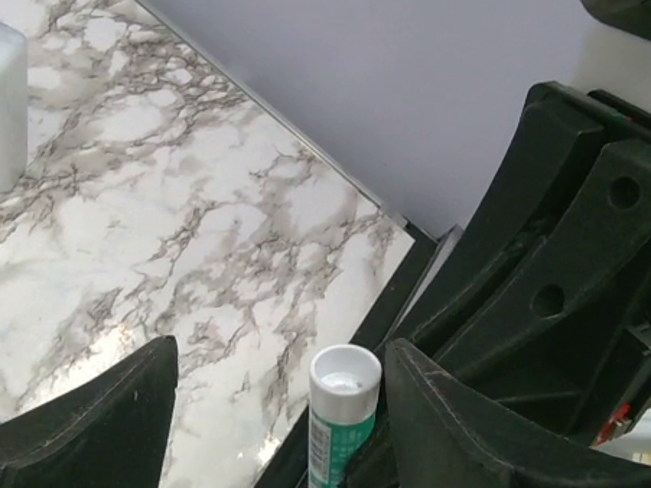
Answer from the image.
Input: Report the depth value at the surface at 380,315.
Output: 63.2 cm
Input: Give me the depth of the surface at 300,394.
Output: 54.4 cm
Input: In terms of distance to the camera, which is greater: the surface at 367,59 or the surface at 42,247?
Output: the surface at 367,59
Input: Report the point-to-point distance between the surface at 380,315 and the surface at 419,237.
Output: 13.8 cm
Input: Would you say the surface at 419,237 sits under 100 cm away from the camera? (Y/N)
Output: Y
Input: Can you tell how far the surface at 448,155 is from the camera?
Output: 67.1 cm
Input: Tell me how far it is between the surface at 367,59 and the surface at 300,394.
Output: 37.3 cm
